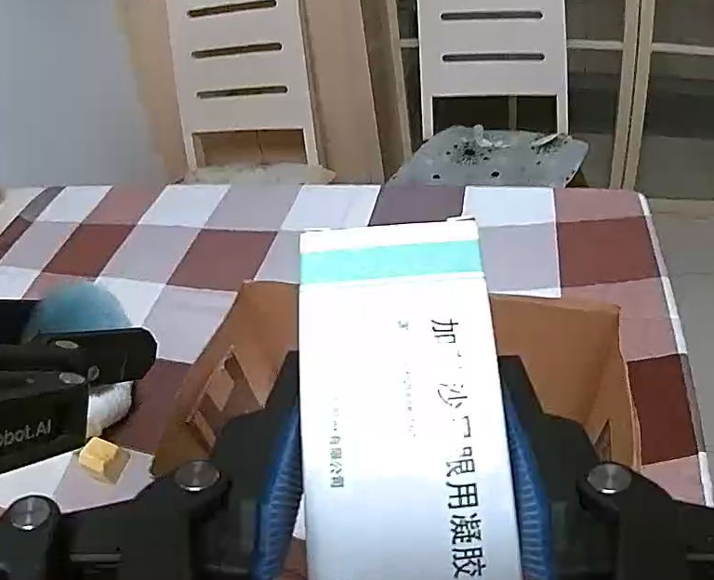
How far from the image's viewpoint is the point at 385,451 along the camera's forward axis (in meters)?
0.098

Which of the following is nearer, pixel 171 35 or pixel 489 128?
pixel 171 35

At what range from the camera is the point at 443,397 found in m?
0.102

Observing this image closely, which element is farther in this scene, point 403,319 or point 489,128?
point 489,128

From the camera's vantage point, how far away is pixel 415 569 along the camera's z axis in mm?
89

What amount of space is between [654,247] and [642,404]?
206 mm

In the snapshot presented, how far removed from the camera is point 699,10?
123.1 cm

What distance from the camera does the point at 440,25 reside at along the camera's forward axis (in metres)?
1.266

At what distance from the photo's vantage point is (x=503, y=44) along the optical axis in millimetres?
1258

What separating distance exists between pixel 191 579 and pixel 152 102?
159.5cm

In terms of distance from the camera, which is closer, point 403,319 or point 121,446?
point 403,319

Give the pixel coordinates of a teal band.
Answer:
[392,260]

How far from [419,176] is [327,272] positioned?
118.9 cm

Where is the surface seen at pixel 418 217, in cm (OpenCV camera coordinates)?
(7.1, -8.3, 64.8)

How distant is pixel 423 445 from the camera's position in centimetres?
9.8

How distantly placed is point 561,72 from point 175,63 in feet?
3.192

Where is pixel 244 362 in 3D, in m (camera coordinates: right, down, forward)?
(-0.071, 0.046, 0.352)

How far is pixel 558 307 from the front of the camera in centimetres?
30.5
